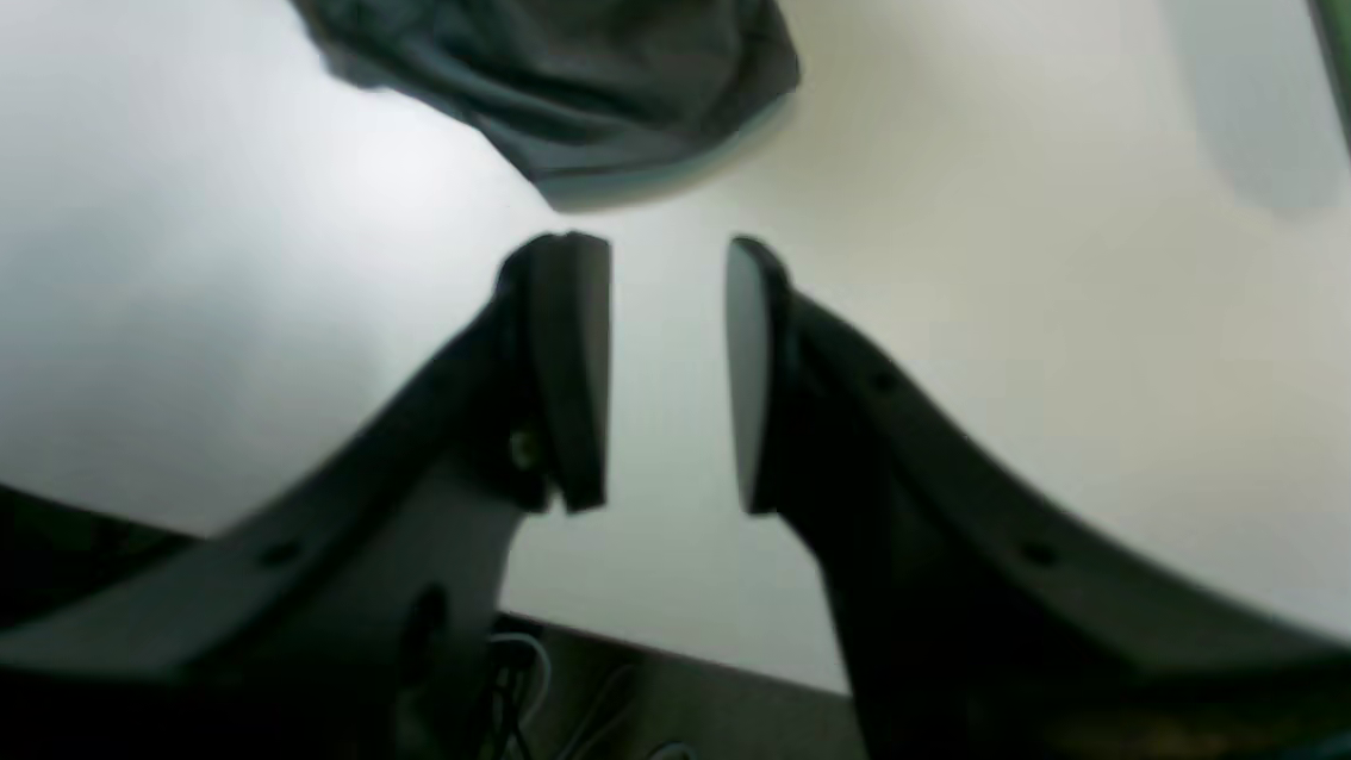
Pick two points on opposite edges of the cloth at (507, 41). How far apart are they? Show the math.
Real size ≈ 20.8 cm
Endpoints: (316, 41), (790, 41)
Size in pixels = 790 - 316 = 474 px
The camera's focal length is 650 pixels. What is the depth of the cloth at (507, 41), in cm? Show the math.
Distance = focal length × real size / size in pixels = 650 × 20.8 / 474 = 28.5 cm
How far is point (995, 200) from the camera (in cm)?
28.5
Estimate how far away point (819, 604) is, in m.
0.209
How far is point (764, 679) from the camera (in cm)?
20.1
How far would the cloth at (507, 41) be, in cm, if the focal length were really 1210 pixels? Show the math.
Distance = focal length × real size / size in pixels = 1210 × 20.8 / 474 = 53.1 cm
